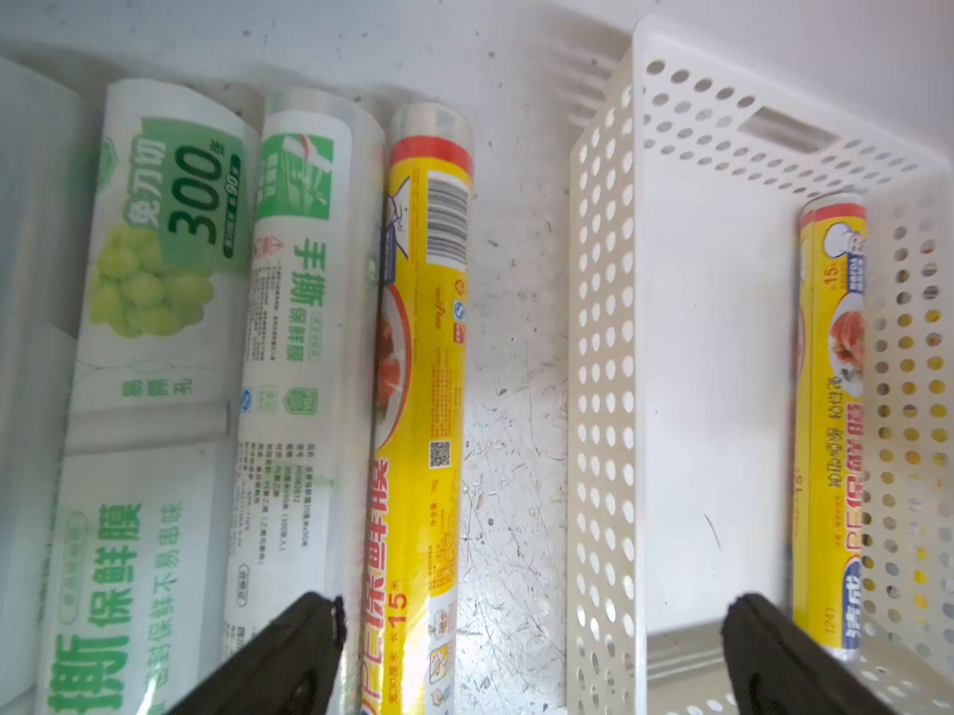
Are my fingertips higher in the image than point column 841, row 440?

no

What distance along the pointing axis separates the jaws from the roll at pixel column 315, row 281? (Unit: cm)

9.1 centimetres

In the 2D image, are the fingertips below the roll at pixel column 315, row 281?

yes

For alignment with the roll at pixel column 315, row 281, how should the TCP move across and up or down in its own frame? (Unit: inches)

left: 3.2 inches / up: 1.8 inches

